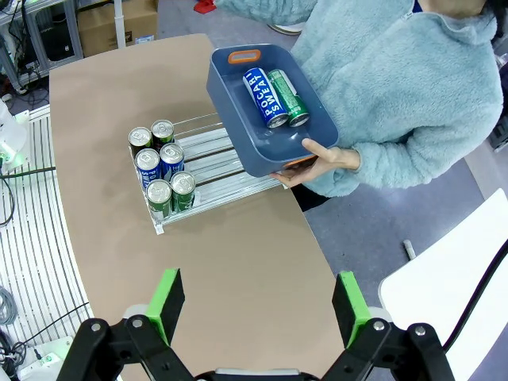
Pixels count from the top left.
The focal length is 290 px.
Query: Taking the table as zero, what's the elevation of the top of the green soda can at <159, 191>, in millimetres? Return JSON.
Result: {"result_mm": 142}
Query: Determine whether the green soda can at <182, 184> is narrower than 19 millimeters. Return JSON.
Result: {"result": false}
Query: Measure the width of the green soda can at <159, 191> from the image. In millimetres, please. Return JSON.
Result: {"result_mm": 47}
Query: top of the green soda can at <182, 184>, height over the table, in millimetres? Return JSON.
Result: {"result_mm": 141}
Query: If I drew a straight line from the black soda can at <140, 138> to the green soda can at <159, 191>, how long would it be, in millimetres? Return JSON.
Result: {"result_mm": 145}
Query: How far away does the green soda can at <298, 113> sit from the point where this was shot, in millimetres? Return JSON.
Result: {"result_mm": 574}
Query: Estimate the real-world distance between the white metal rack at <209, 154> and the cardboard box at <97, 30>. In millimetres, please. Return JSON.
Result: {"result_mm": 1605}
